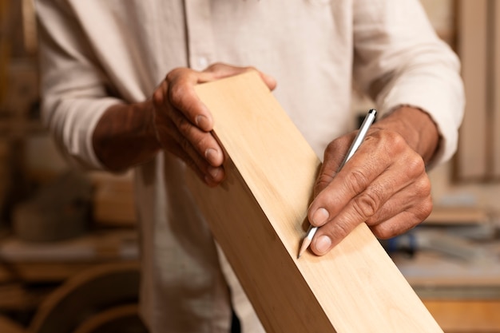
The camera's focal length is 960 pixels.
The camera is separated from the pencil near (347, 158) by 84.5 centimetres.
